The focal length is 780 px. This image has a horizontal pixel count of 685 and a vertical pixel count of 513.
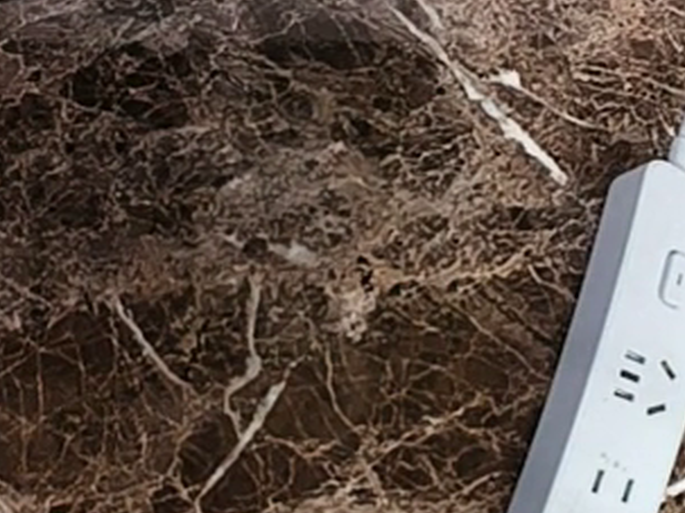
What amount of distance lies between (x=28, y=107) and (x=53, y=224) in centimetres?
3.9

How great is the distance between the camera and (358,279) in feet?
0.81

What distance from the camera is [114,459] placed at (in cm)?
22.4

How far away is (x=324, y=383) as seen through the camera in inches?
9.52

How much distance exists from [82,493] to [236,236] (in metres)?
0.09

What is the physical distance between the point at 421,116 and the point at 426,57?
22 mm

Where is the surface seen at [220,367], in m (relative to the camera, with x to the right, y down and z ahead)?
(-0.037, 0.034, 0.235)

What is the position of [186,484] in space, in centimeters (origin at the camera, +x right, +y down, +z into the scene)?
(-4.8, 7.0, 22.9)

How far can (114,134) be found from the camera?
0.23 metres

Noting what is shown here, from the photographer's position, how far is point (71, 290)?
22.7 cm

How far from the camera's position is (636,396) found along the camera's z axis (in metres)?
0.24

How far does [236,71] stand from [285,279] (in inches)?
2.73

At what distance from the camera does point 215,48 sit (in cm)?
24.5

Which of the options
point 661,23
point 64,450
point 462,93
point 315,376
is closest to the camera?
point 64,450

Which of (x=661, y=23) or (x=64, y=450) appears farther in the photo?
(x=661, y=23)

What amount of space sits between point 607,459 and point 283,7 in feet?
0.60

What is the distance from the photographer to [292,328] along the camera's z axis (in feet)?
0.79

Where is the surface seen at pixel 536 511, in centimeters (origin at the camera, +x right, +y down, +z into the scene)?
(6.1, 7.9, 22.9)

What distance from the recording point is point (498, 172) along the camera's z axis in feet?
0.86

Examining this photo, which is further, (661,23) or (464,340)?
(661,23)

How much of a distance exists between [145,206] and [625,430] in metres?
0.17

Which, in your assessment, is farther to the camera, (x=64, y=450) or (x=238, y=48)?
(x=238, y=48)

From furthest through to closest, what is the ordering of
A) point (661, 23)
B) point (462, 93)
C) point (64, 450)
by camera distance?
point (661, 23) → point (462, 93) → point (64, 450)
